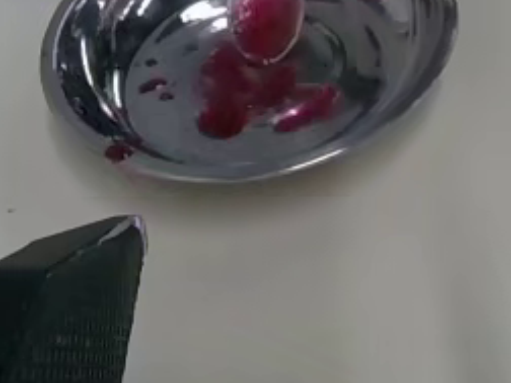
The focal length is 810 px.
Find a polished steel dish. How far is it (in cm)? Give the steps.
Pixel: (138, 53)
Endpoints: (42, 66), (455, 20)
Size in pixels = √((455 - 42)² + (66 - 20)²) = 416 px
Real size ≈ 13.7 cm
Distance = focal length · real size / size in pixels = 810 · 13.7 / 416 = 26.7 cm
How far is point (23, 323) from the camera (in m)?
0.068
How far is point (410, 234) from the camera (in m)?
0.235
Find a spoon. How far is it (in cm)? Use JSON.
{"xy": [264, 1], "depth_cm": 27.8}
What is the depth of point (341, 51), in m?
0.283
